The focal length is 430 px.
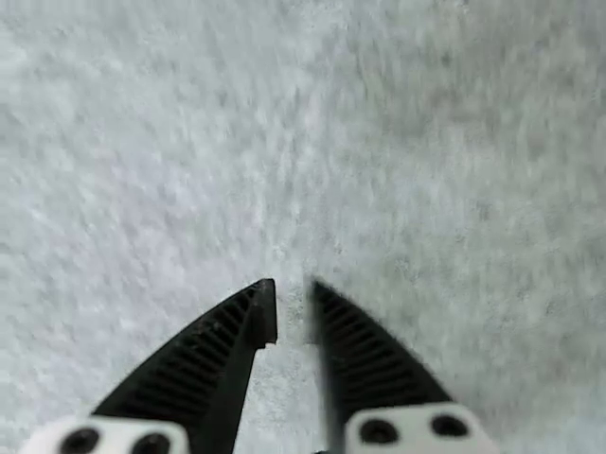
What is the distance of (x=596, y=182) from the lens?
0.611ft

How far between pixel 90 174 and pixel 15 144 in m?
0.03

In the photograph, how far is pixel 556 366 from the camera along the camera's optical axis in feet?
0.78

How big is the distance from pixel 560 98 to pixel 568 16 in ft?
0.10

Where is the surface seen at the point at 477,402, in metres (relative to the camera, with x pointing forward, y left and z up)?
(0.251, -0.109, -0.104)

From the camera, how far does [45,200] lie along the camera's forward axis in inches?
7.34

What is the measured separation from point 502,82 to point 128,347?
0.21 m

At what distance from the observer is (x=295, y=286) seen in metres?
0.21

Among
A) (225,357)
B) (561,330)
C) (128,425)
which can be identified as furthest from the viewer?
(561,330)

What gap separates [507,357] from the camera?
0.23 metres

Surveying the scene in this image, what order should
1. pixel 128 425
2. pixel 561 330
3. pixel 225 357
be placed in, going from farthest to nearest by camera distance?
pixel 561 330 > pixel 225 357 > pixel 128 425

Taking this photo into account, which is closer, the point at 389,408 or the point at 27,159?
the point at 389,408

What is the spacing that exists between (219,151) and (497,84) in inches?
4.41

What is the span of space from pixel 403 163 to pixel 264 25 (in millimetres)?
78

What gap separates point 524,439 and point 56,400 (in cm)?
28.2

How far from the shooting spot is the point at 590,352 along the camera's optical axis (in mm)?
233

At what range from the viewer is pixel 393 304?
216 mm

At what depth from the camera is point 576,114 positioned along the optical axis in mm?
172

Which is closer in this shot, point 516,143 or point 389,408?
point 389,408

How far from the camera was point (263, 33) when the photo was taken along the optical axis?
0.16 metres

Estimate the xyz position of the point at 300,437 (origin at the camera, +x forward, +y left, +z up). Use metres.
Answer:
(0.264, -0.006, -0.131)

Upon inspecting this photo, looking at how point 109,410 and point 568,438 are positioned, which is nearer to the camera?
point 109,410

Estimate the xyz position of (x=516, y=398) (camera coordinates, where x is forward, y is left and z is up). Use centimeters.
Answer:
(25.0, -13.1, -10.2)
